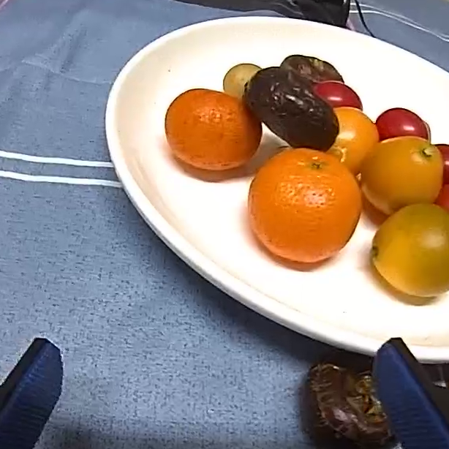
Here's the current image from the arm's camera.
Input: Looking from the camera, should the label 'the dark brown fruit at x=278, y=96 is on the right of the red tomato at x=396, y=123' be rejected?
Output: yes
Input: To drag the red tomato at x=396, y=123 away from the dark brown fruit at x=278, y=96, should I pull it leftward in the picture?
Output: no
